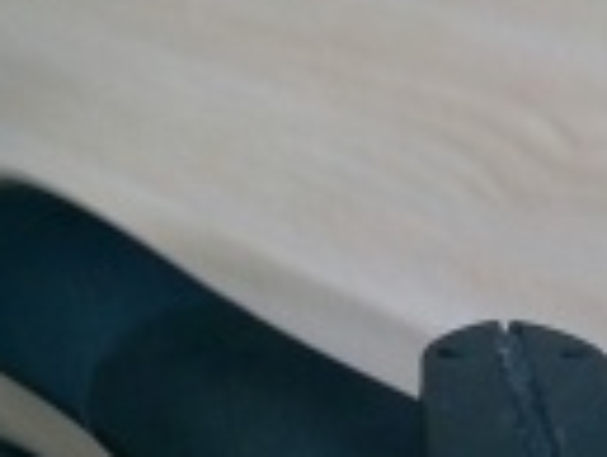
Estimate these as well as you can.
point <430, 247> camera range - 0.27 m
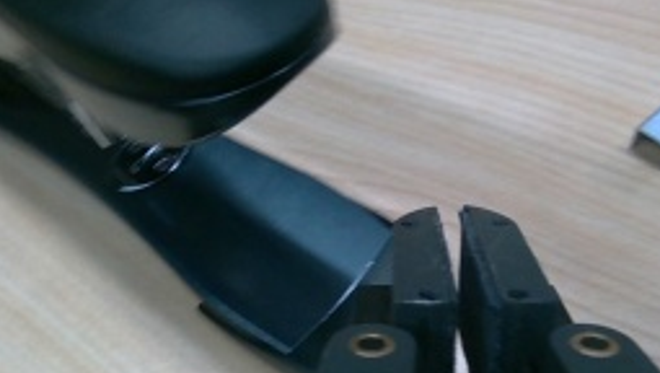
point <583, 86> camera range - 0.19 m
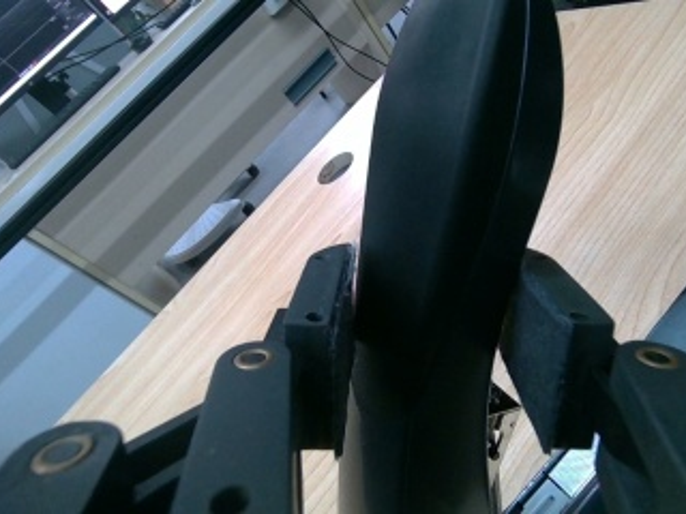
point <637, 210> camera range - 0.26 m
